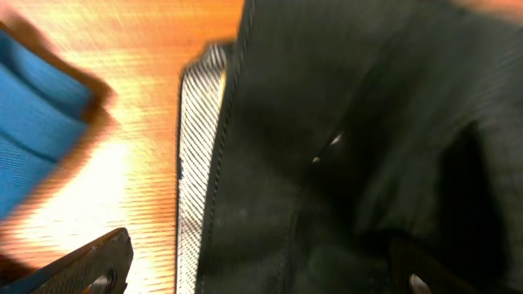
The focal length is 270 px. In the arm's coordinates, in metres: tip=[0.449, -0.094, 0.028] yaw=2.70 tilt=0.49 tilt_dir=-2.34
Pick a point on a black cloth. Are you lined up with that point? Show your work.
Black cloth: pixel (344, 152)
Going straight down, the gripper lands at: (247, 214)
Offset right in the image: about 0.050 m
Offset up in the image: about 0.032 m
Image right, in the arm's axes = (cos(yaw), sin(yaw)) = (cos(2.70), sin(2.70)) = (-0.904, 0.427)
Image up, in the arm's axes = (-sin(yaw), cos(yaw)) = (-0.427, -0.904)
Move = offset right * image right + offset up * image up = 0.050 * (-0.904, 0.427) + 0.032 * (-0.427, -0.904) = (-0.059, -0.008) m
Target = tip + move = (0.449, -0.094) + (-0.059, -0.008) = (0.390, -0.102) m
Length of the move = sqrt((-0.059)^2 + (-0.008)^2) = 0.060 m
Lined up (within 0.02 m)? 0.060 >= 0.02, so no
